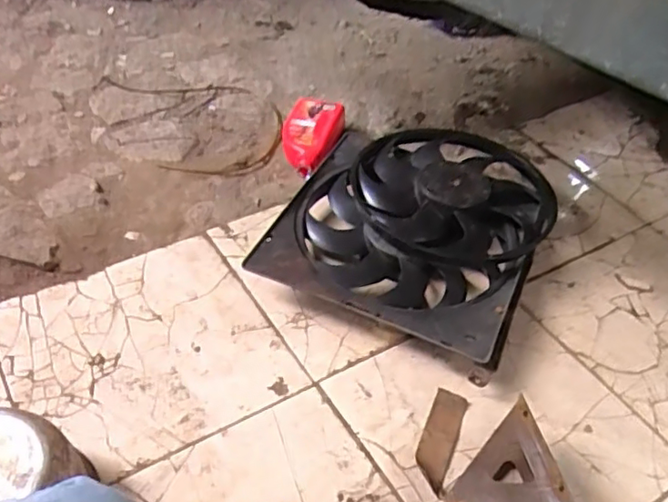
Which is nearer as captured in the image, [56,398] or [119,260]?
[56,398]

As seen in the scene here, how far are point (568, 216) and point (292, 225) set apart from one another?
1.779ft

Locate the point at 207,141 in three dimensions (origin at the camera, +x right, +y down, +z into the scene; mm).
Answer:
(-274, -232, 1314)

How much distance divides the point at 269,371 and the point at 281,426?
0.10m

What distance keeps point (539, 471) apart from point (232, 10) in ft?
3.83

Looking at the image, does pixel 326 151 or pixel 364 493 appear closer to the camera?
pixel 364 493

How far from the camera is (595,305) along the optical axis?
40.92 inches

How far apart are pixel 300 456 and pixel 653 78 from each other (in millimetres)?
606

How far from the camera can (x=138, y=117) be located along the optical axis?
1.28 meters

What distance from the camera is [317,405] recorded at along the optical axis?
874 millimetres

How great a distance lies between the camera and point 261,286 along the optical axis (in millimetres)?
981

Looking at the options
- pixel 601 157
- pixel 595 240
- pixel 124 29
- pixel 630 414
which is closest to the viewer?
pixel 630 414

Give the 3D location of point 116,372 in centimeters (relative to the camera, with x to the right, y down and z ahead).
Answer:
(-32.3, 18.1, 87.2)

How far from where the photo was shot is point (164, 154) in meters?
1.23

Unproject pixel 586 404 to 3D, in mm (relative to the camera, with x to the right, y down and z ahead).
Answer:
(382, 234, 898)

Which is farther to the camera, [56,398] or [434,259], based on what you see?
[434,259]

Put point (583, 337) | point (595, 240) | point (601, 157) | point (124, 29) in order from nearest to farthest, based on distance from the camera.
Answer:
1. point (583, 337)
2. point (595, 240)
3. point (601, 157)
4. point (124, 29)

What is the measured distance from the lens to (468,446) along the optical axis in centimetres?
83.1

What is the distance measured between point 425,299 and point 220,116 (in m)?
0.63

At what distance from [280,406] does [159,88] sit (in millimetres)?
826

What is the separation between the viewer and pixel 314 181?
1130 millimetres

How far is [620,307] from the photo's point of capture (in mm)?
1034

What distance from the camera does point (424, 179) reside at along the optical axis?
3.517 feet
